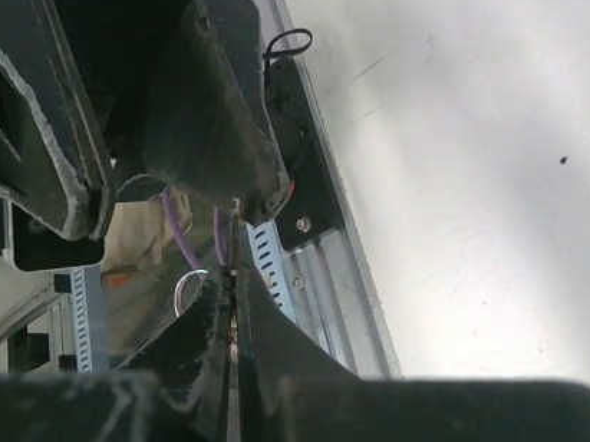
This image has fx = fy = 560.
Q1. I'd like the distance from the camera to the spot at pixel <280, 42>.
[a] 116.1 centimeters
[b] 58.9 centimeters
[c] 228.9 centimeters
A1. [b] 58.9 centimeters

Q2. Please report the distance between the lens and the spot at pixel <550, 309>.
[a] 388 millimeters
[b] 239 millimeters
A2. [a] 388 millimeters

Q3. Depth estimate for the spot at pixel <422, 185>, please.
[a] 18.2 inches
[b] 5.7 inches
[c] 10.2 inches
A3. [a] 18.2 inches

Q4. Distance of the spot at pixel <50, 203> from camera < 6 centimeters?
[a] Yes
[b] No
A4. [b] No

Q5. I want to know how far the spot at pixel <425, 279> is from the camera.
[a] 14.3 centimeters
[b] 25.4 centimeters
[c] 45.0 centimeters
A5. [c] 45.0 centimeters

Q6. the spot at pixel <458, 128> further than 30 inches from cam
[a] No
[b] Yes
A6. [a] No

